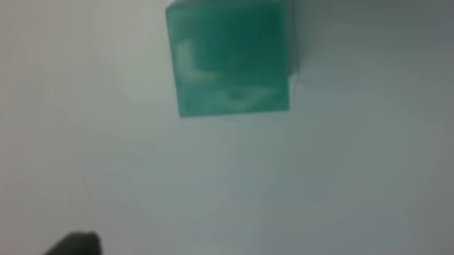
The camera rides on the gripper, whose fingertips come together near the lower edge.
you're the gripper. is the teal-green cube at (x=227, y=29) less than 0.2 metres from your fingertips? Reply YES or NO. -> YES
